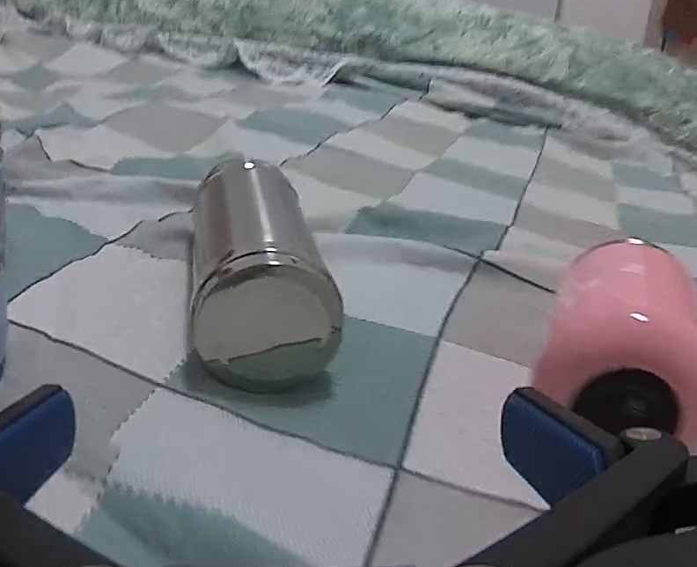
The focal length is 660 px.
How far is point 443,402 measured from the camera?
0.29m

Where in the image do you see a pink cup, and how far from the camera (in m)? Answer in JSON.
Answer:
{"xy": [632, 327], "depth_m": 0.237}

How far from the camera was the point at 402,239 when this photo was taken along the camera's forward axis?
0.43m

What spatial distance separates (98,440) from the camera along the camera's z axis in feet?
0.74

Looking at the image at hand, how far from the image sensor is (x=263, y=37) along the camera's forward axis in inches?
40.67

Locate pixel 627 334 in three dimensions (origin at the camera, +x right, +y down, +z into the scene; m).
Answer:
(0.107, 0.021, 0.236)

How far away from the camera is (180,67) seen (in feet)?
3.01

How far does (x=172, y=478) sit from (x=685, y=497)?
178mm

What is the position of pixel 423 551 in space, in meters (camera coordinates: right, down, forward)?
(0.027, 0.092, 0.211)

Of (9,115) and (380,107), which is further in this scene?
(380,107)

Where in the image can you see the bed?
[465,165]

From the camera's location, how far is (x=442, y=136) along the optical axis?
775mm

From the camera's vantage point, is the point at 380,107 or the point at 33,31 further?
the point at 33,31

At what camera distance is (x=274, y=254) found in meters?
0.27

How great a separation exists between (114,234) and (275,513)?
0.24 meters

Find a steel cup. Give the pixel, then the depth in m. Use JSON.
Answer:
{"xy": [258, 275], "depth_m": 0.260}

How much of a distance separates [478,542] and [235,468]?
0.09 meters

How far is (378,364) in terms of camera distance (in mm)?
314

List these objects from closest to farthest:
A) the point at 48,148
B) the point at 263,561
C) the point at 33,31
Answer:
the point at 263,561 < the point at 48,148 < the point at 33,31

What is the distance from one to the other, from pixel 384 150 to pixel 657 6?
1.68 metres
